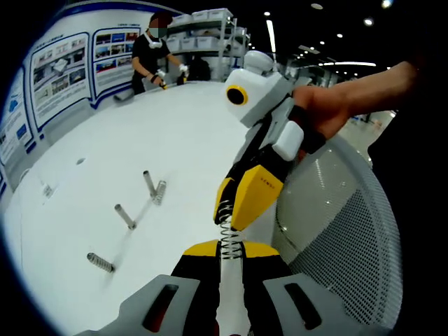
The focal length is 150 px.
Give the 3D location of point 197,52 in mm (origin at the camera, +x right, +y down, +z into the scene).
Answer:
(-481, -1951, 1812)

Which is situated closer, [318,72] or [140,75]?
[140,75]

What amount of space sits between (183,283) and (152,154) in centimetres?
37.8

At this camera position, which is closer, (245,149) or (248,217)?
(248,217)

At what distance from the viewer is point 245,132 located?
49.7 centimetres

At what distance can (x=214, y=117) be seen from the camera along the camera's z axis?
0.59 meters

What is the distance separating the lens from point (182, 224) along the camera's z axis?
0.23 meters

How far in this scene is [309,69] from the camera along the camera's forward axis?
4114 millimetres

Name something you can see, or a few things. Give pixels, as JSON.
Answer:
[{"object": "mesh chair", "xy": [349, 245]}]

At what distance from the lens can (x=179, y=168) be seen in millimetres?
335

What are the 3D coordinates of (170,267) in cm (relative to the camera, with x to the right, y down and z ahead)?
(-8.3, 13.9, 17.1)

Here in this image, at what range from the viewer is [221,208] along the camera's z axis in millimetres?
129

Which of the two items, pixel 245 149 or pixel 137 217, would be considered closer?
pixel 245 149

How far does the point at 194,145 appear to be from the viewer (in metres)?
0.41

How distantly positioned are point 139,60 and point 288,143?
1544mm

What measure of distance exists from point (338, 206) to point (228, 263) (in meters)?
0.19

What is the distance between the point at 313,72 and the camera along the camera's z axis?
4109 mm

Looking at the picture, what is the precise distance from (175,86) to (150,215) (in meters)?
1.41
